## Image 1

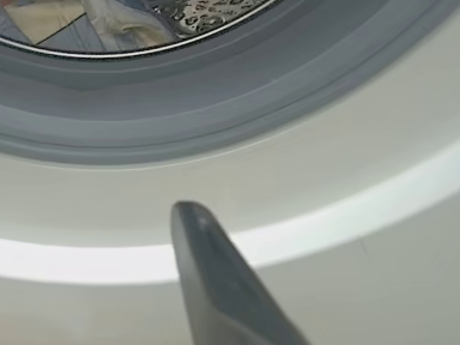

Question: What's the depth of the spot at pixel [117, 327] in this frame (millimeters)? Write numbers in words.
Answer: three hundred seventy-one millimetres

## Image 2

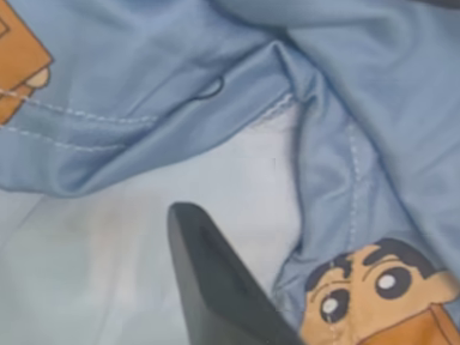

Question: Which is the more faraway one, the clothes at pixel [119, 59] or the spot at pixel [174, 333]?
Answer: the spot at pixel [174, 333]

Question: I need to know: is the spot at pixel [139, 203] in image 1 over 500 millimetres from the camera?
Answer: no

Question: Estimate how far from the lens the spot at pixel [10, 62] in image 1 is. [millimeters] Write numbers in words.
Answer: two hundred ninety-four millimetres

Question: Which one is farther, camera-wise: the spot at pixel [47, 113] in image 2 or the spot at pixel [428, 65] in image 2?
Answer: the spot at pixel [428, 65] in image 2

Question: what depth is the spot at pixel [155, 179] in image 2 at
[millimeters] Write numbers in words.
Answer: one hundred sixteen millimetres

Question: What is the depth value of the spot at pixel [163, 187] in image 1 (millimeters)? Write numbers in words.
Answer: three hundred sixteen millimetres

